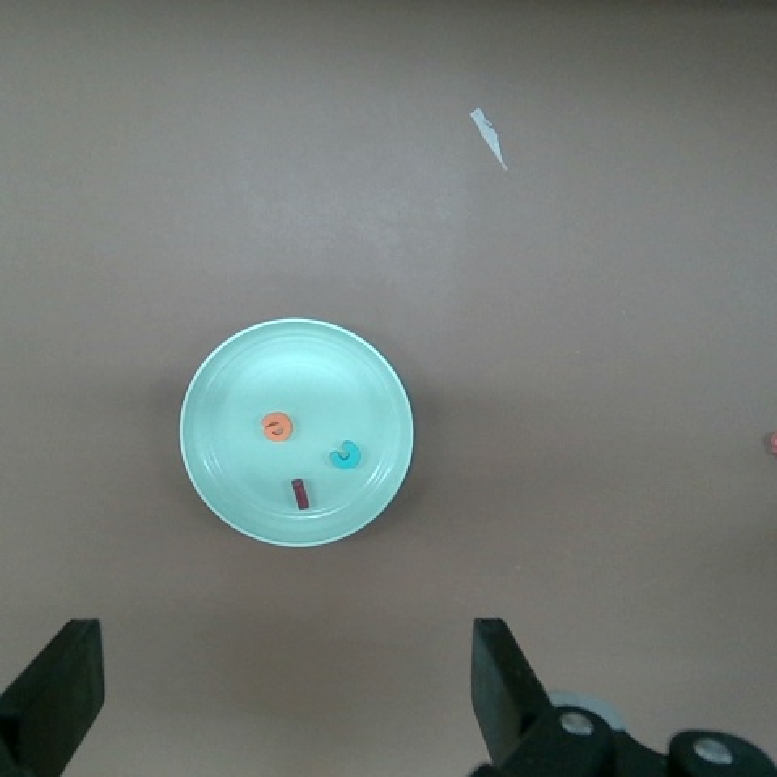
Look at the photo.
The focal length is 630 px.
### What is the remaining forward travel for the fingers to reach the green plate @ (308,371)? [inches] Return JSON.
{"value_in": 15.1}

